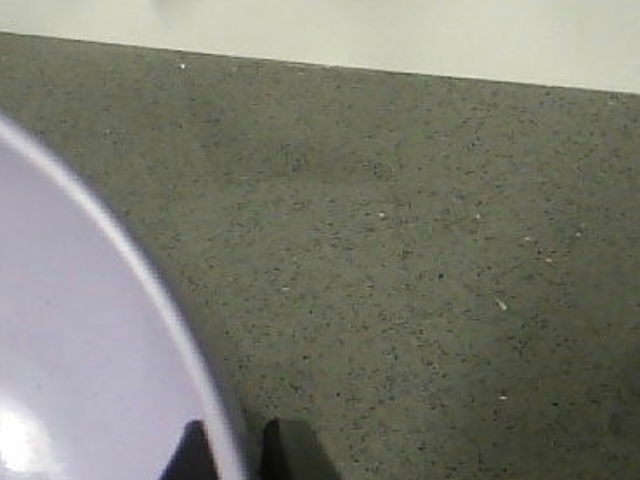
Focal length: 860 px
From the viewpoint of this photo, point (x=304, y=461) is 4 in away.
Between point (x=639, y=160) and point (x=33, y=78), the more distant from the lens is point (x=33, y=78).
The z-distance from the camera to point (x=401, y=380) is 19 in.
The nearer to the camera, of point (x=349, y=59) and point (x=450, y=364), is point (x=450, y=364).
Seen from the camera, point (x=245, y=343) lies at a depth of 20 in.
